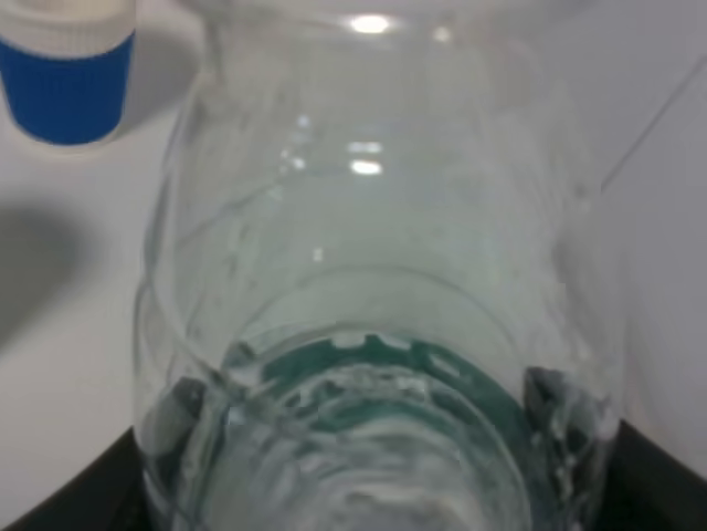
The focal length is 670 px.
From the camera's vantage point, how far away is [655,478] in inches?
3.27

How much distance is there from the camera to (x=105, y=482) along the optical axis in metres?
0.085

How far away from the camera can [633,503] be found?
0.259ft

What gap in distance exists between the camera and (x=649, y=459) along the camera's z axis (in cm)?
8.8

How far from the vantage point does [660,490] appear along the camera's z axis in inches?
3.15
